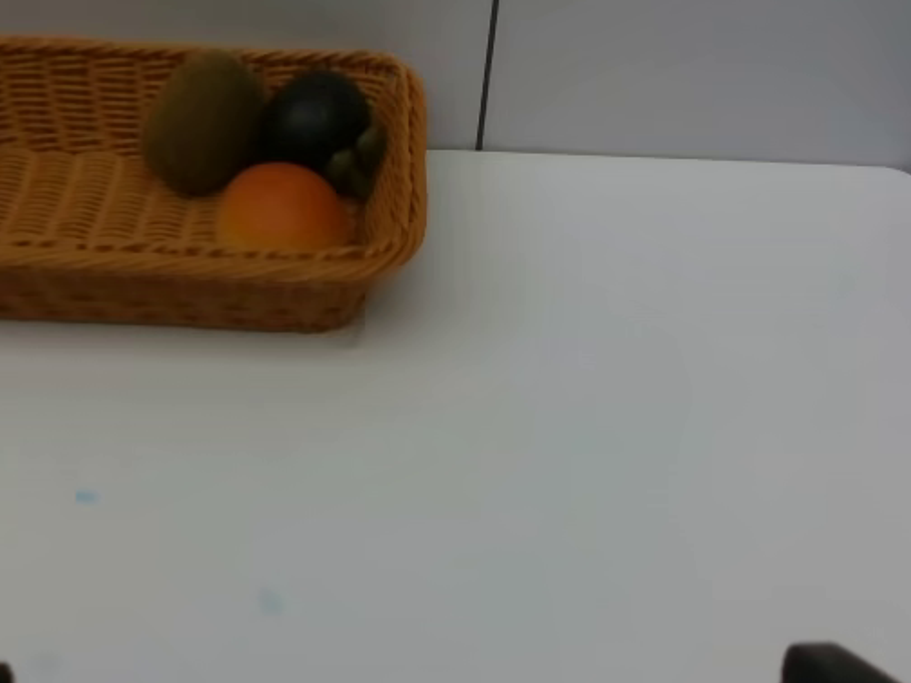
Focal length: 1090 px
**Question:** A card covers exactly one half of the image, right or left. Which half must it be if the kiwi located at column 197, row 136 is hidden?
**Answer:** left

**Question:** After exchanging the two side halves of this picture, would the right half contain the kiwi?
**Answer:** yes

